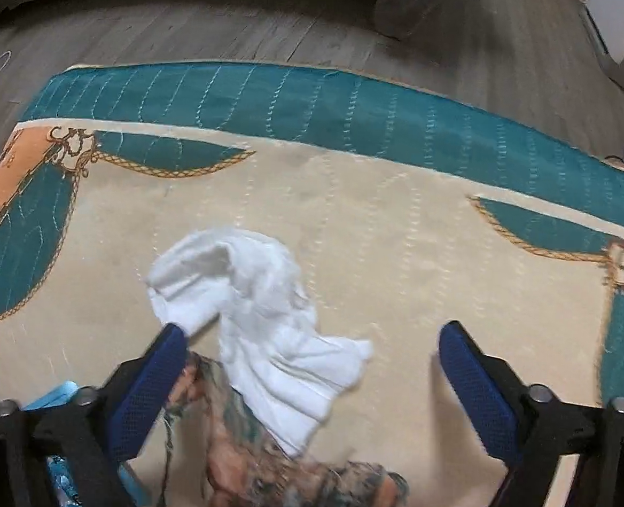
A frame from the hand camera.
depth from camera for the spot at pixel (162, 434)
Answer in a sentence. -> The depth is 11.7 cm.
How far apart are the spot at pixel (132, 446) and the spot at pixel (162, 434) in real space, point to point? Answer in a sentence. -> I get 6.0 cm.
Tell me the distance between the spot at pixel (107, 126) and the spot at pixel (414, 457). Tell me briefly. -> About 22.2 cm, straight-line.
What's the z-distance of the spot at pixel (414, 457) from the camera? Tell me briefly. -> Roughly 11.3 cm from the viewpoint.
Is the spot at pixel (107, 126) farther from the camera than the spot at pixel (132, 446)? Reply YES or NO. -> YES
Please tell me the depth of the spot at pixel (186, 117) as seen from the camera. Tell me briefly. -> Roughly 14.6 cm from the viewpoint.
What distance is the spot at pixel (341, 283) from the camera at? Tell me briefly. -> Estimated at 13.1 cm.
